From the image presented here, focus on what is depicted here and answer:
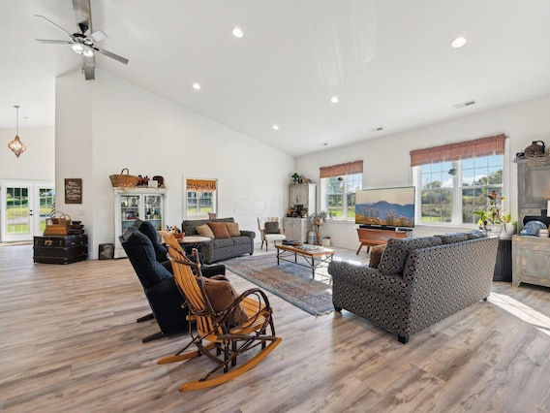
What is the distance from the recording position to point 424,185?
561 centimetres

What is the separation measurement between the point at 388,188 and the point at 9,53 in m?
7.74

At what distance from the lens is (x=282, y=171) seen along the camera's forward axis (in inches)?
341

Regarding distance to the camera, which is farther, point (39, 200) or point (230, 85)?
point (39, 200)

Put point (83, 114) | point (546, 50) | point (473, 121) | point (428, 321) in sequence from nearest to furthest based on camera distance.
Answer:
point (428, 321), point (546, 50), point (473, 121), point (83, 114)

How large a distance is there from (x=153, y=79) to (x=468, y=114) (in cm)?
638

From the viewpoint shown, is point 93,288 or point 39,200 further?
point 39,200

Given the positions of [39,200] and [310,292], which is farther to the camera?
[39,200]

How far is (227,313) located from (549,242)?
4.52 meters

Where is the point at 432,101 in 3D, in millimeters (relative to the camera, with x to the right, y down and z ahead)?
(2695, -1796, 4457)

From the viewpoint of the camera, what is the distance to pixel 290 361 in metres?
2.07

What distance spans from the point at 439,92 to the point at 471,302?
3.18m

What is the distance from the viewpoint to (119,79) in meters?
6.04

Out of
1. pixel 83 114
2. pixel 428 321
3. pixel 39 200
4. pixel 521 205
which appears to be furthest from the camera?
pixel 39 200

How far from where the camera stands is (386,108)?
4.87 meters

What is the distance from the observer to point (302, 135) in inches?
272

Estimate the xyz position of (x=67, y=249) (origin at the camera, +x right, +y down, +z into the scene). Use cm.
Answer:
(-416, 87, 532)

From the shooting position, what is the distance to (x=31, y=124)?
7.90 m

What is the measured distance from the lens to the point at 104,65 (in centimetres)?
565

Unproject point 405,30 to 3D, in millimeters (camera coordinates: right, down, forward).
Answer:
(1558, -2099, 3117)

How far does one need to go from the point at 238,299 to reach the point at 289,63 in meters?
3.76

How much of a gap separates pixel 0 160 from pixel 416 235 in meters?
11.4

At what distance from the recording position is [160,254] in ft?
11.7
